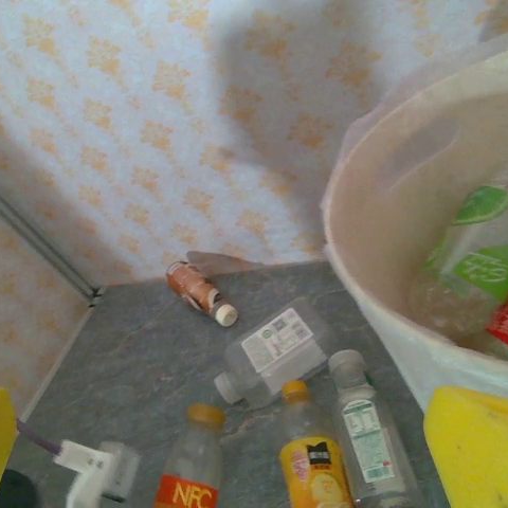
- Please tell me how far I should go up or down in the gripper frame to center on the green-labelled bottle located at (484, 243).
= 5.3 cm down
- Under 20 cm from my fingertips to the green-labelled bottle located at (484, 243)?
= no
